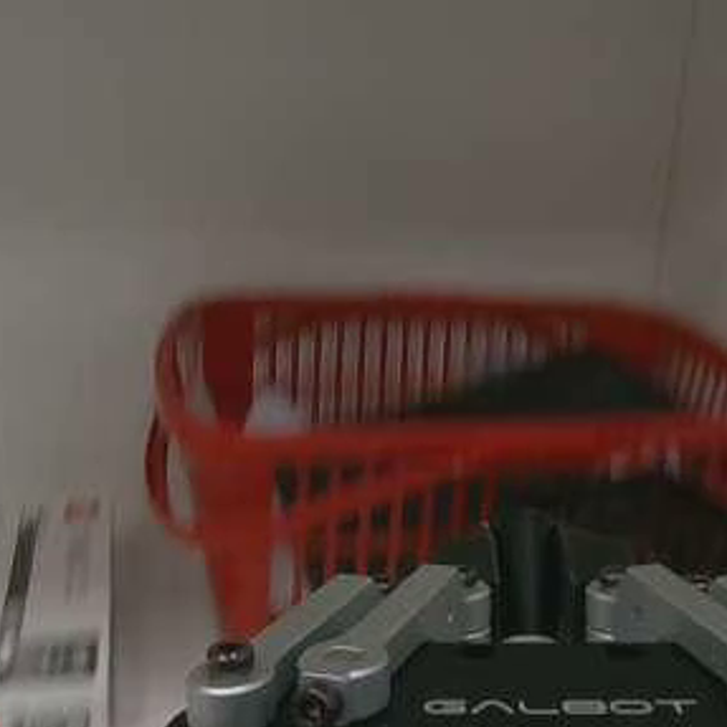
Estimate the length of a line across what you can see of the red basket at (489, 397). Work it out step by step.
Actual size ≈ 25.7 cm
Endpoints: (147, 486), (711, 340)
Apparent size = √((711 - 147)² + (486 - 340)²) = 583 px
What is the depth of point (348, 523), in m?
0.34
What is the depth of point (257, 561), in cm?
33.9
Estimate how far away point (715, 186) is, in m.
0.47
